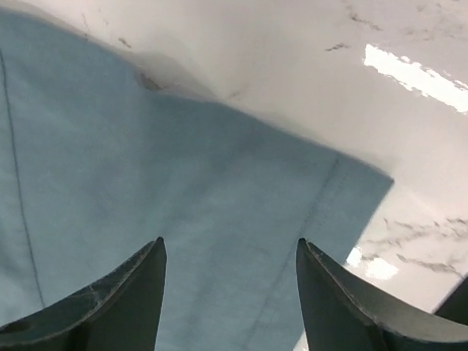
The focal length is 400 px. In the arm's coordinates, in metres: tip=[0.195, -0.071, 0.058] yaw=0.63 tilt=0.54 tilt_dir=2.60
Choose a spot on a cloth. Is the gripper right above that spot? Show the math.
Cloth: pixel (53, 166)
Where the gripper would land: (253, 202)
Offset right in the picture ≈ -0.107 m
Offset up in the picture ≈ 0.013 m
Picture right, in the arm's axes = (cos(yaw), sin(yaw)) = (cos(0.63), sin(0.63)) = (0.808, 0.589)
Picture up, in the arm's axes = (-sin(yaw), cos(yaw)) = (-0.589, 0.808)
Move = offset right * picture right + offset up * picture up = -0.107 * (0.808, 0.589) + 0.013 * (-0.589, 0.808) = (-0.094, -0.053) m
New position = tip + move = (0.195, -0.071) + (-0.094, -0.053) = (0.101, -0.124) m
Length of the move = sqrt((-0.094)^2 + (-0.053)^2) = 0.108 m
Lined up (within 0.02 m)? 0.108 >= 0.02, so no
